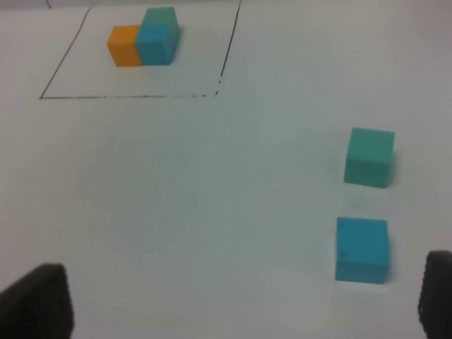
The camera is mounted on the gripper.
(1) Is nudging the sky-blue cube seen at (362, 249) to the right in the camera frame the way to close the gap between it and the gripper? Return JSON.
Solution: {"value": "no"}
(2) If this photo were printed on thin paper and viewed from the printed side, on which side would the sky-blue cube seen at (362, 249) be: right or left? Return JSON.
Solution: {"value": "right"}
